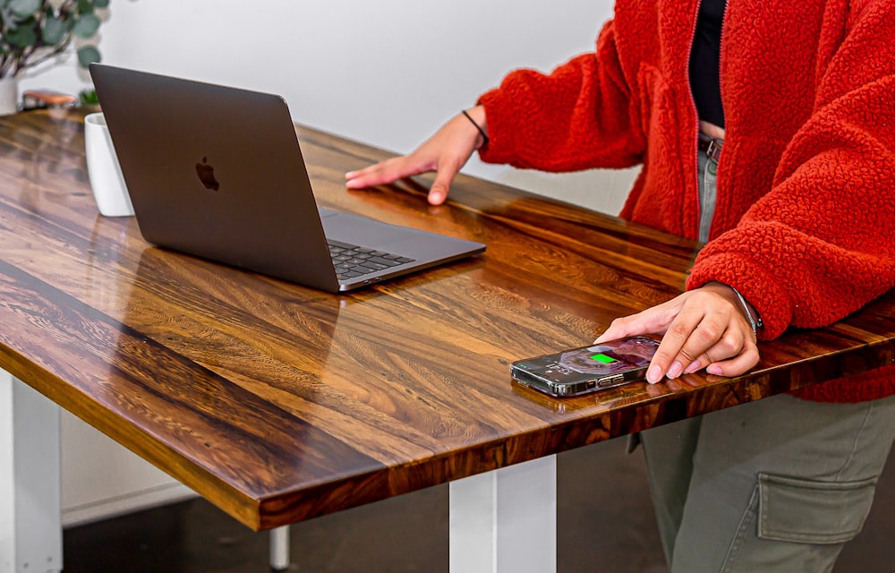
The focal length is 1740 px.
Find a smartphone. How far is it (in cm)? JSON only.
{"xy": [587, 367], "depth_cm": 151.6}
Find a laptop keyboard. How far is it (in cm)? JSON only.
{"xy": [361, 260], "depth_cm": 182.2}
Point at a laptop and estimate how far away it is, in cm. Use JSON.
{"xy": [246, 187], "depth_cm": 175.6}
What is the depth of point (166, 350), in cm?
157.6
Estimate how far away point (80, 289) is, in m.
1.73
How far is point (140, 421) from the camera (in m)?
1.43
